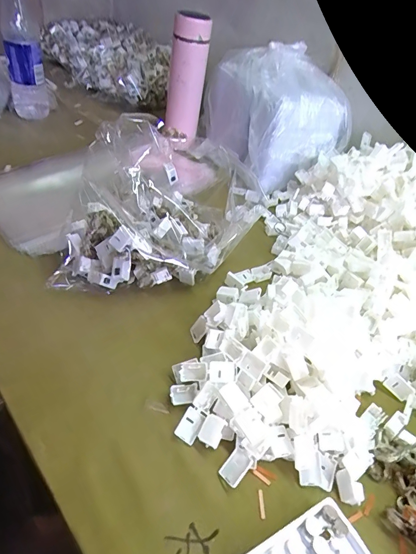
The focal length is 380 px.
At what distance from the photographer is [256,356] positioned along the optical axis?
1.196 ft

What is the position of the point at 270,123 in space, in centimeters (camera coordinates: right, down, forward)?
(9.6, -23.5, 57.6)

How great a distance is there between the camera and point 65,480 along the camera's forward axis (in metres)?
0.299

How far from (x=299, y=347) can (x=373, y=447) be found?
0.362 ft

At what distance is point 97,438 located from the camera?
0.329 m

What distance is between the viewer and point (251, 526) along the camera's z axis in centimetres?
29.9

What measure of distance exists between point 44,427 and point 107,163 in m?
0.310

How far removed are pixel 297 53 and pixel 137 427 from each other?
613 millimetres

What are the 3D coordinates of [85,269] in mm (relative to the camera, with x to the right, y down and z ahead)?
(-144, -8, 444)

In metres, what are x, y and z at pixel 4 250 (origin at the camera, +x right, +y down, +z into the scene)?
(-0.252, -0.033, 0.467)

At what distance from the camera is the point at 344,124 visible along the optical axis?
621 mm

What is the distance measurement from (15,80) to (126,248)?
513 mm

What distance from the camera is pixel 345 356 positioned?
384 millimetres

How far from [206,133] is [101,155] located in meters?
0.341

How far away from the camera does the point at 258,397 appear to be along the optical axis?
35.3cm

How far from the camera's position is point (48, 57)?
888mm

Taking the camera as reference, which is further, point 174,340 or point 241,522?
point 174,340

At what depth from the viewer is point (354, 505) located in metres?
0.319

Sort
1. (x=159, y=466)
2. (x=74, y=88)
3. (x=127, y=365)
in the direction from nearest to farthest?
(x=159, y=466)
(x=127, y=365)
(x=74, y=88)

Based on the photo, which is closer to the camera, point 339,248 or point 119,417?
point 119,417

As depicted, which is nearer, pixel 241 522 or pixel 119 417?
pixel 241 522

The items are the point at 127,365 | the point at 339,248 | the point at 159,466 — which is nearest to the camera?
the point at 159,466

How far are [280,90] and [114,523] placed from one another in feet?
1.924
